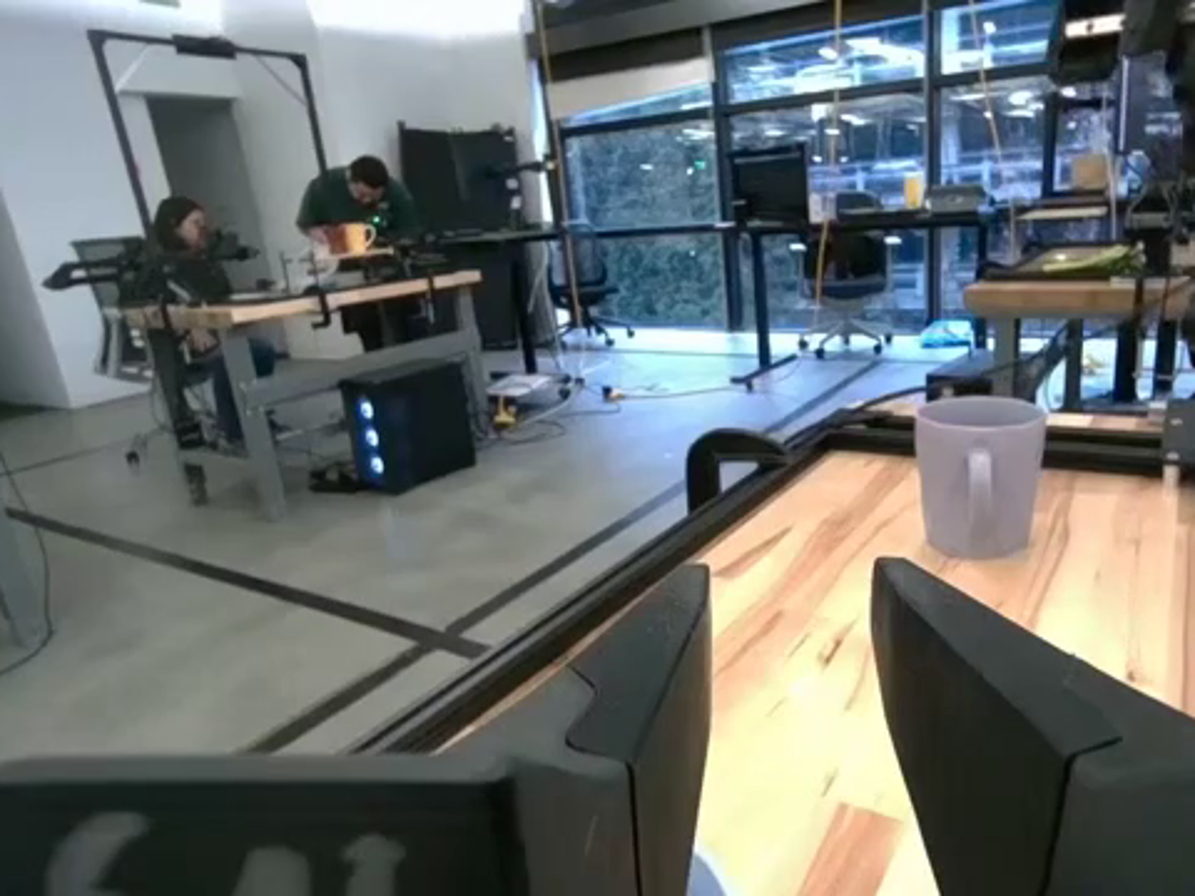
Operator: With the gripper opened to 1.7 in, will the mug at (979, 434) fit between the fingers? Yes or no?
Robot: no
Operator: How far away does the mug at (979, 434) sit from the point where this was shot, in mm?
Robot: 547 mm, roughly.
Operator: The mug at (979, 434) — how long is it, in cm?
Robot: I'd say 12.5 cm.
